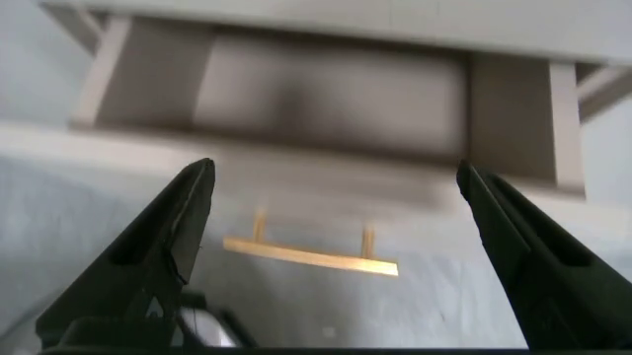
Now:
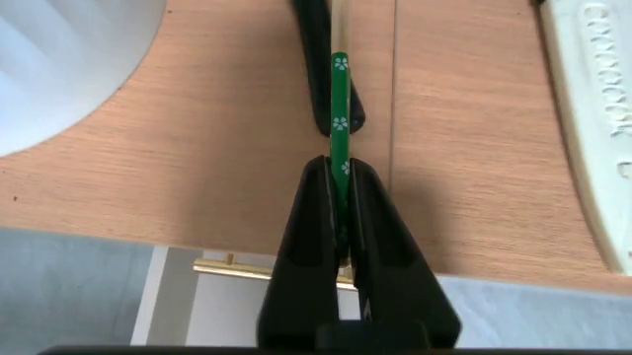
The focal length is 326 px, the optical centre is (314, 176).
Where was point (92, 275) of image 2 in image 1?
[73, 204]
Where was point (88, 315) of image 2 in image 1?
[66, 248]
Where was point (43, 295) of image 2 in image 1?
[17, 223]
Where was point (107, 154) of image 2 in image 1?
out of view
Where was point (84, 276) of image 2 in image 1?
[64, 204]
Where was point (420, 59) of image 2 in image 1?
out of view
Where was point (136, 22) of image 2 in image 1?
out of view
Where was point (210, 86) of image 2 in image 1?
out of view
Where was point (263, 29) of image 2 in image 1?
out of view
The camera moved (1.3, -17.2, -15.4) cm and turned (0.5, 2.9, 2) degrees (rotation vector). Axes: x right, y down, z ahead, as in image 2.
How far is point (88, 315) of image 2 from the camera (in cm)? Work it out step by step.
In image 1: (66, 248)
Lens distortion: small
Corrected for the turn = (66, 248) rotated by (-0.5, -2.9, -2) degrees = (41, 263)
Shift in y = 263 - 315 = -52 px
Pixels from centre = 263 - 176 = 87 px
Depth = (focal length * move down - pixels from centre * move ahead) / shift = (326 * (-17.2) - 87 * (-15.4)) / (-52) = (-5607.2 - (-1339.8)) / (-52) = -4267.4 / (-52) = 82.1 cm
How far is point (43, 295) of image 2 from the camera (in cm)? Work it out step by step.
In image 1: (17, 223)
Lens distortion: small
Corrected for the turn = (17, 223) rotated by (-0.5, -2.9, -2) degrees = (-13, 239)
Shift in x = -13 - 43 = -56 px
Pixels from centre = -13 - 314 = -327 px
Depth = (focal length * move right - pixels from centre * move ahead) / shift = (326 * 1.3 - (-327) * (-15.4)) / (-56) = (423.8 - 5035.8) / (-56) = -4612 / (-56) = 82.4 cm
